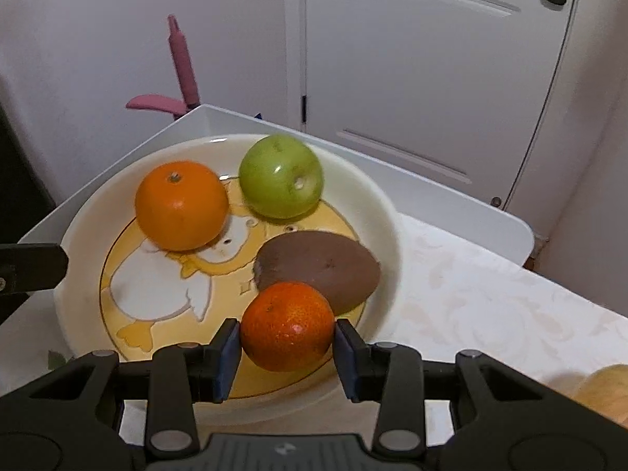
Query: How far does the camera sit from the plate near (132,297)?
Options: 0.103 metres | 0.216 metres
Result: 0.216 metres
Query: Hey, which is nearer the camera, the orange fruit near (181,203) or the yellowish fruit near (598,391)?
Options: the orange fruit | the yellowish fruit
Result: the yellowish fruit
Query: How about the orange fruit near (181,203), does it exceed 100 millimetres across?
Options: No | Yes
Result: No
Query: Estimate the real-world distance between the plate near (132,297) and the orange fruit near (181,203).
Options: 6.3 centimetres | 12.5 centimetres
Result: 6.3 centimetres
